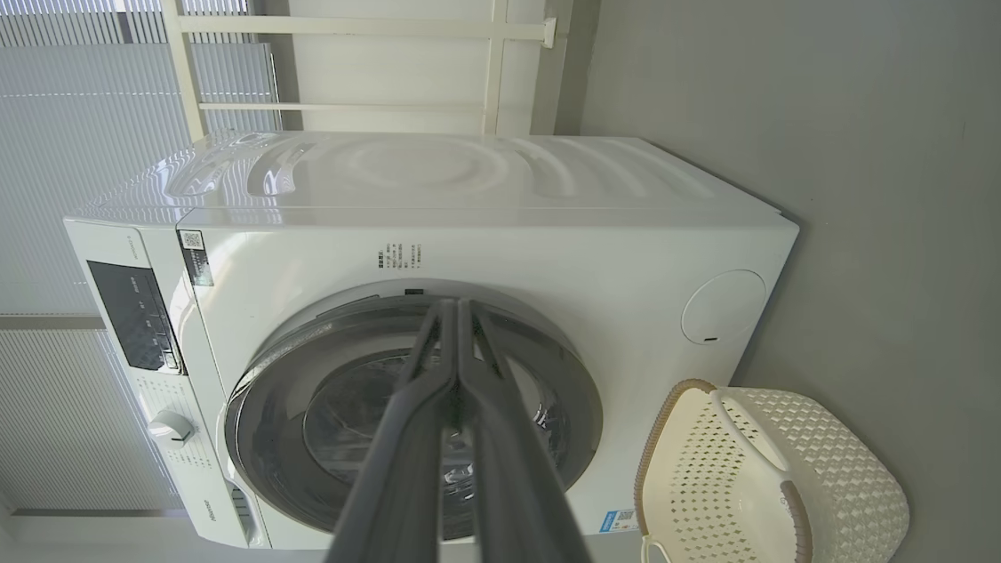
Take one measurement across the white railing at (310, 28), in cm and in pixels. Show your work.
Real size ≈ 86.7 cm
Opposite edges: (167, 31), (555, 23)
Size in pixels = √((555 - 167)² + (31 - 23)²) = 388 px
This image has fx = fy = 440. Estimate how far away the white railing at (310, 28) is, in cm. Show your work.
Distance = focal length × real size / size in pixels = 440 × 86.7 / 388 = 98.3 cm
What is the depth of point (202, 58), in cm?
103.5
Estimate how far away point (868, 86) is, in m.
0.400
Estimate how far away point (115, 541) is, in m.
1.653
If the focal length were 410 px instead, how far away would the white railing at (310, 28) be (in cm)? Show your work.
Distance = focal length × real size / size in pixels = 410 × 86.7 / 388 = 91.6 cm
